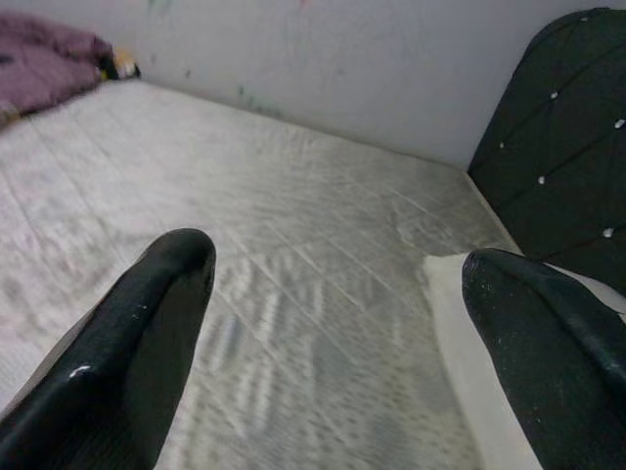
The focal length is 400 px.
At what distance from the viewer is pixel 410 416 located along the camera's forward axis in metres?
0.52

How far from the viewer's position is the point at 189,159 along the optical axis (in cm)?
95.2

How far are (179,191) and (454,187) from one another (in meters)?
0.83

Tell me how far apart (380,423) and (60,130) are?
0.92m

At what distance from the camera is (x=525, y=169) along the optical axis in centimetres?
105.3

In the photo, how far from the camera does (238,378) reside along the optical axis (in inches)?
19.57

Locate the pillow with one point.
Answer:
(469, 333)

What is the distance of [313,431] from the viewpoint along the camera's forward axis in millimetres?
465

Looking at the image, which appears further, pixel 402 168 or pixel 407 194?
pixel 402 168

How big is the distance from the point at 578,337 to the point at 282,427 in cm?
45.4

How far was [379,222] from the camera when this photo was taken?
0.94 meters

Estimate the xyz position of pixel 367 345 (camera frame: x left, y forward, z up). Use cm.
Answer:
(-7.8, 60.4, -16.9)

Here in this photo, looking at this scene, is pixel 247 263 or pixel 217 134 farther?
pixel 217 134

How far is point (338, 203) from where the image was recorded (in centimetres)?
96.9

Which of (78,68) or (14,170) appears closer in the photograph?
(14,170)

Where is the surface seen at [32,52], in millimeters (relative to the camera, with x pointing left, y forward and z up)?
(816, 1140, 522)

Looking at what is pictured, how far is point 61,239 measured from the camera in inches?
24.40

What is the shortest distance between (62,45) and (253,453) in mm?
1295
